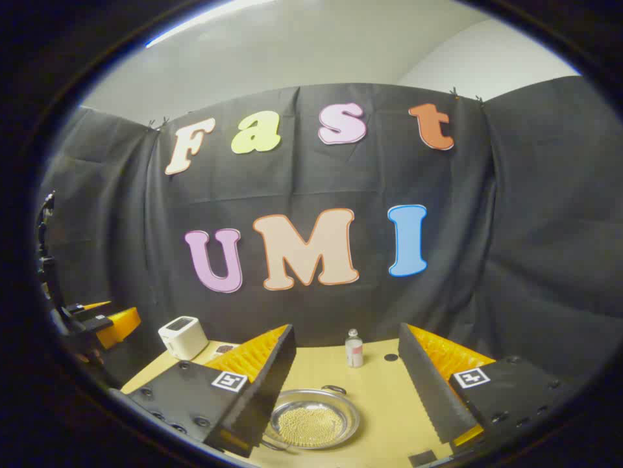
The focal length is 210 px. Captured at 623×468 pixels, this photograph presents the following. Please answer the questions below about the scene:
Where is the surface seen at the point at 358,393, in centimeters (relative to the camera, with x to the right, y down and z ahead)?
(11.6, 55.8, 45.1)

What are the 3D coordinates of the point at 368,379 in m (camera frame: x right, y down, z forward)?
(0.167, 0.553, 0.519)

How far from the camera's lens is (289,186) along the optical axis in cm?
74.6

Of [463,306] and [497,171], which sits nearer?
[497,171]

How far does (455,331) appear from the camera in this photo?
2.478 feet

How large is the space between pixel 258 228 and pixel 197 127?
62.6cm

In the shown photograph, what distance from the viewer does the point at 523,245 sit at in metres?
0.486

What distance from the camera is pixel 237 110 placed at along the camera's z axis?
0.727m

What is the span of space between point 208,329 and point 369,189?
3.256 feet

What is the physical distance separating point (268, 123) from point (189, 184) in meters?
0.429

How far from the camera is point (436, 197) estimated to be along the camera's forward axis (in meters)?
0.714

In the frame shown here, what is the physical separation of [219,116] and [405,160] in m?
0.835

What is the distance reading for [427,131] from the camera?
0.680 meters

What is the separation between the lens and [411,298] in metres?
0.759

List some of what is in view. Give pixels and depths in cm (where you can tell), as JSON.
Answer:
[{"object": "wooden table", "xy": [383, 403]}, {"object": "small bottle", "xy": [354, 349], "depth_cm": 59.4}, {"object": "pot", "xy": [313, 419]}]

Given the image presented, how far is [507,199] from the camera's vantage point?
1.883 feet
